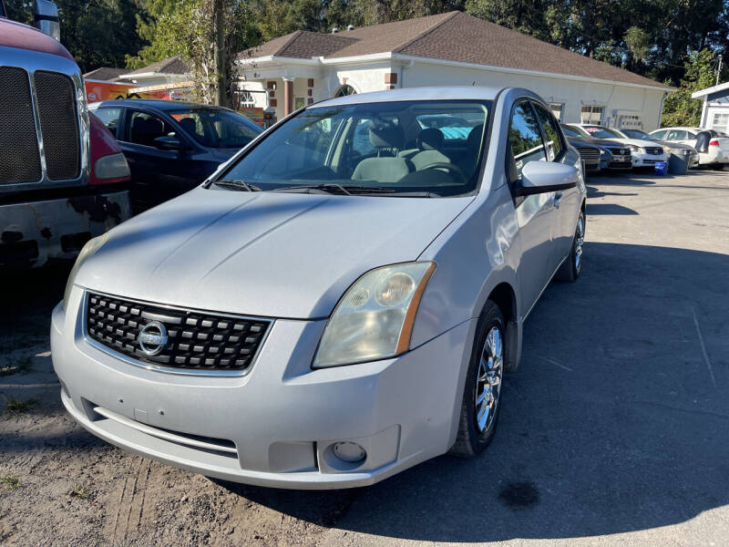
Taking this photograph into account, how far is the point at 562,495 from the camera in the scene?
2.50 meters

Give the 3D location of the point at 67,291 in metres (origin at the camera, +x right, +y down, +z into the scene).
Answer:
(-1.29, 0.08, 2.59)

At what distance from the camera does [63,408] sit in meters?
3.24

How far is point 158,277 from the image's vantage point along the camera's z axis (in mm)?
2266

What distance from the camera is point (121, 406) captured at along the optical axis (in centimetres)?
221

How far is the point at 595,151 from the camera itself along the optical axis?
47.5 feet

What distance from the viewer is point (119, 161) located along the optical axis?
4824 millimetres

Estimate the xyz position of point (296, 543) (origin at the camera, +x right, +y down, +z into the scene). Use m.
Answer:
(-0.26, 1.02, 2.24)

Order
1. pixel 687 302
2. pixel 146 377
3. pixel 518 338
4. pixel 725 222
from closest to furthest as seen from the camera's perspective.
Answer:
pixel 146 377 → pixel 518 338 → pixel 687 302 → pixel 725 222

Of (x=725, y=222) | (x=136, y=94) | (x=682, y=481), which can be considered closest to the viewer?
(x=682, y=481)

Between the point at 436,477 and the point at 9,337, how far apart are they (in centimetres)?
321

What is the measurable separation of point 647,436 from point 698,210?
942 cm

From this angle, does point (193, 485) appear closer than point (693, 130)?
Yes

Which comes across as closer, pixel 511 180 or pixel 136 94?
pixel 511 180

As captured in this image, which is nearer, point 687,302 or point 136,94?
point 687,302

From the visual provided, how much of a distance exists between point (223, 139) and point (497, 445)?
577 centimetres

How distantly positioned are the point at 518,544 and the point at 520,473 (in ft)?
1.51

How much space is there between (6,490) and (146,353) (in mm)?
1062

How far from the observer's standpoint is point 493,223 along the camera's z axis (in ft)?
9.05

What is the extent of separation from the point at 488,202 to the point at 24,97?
3.31 meters

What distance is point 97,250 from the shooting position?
272 cm

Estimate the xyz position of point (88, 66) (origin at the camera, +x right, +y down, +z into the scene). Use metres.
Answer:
(-22.12, -16.64, 47.84)

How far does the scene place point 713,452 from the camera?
2.83m
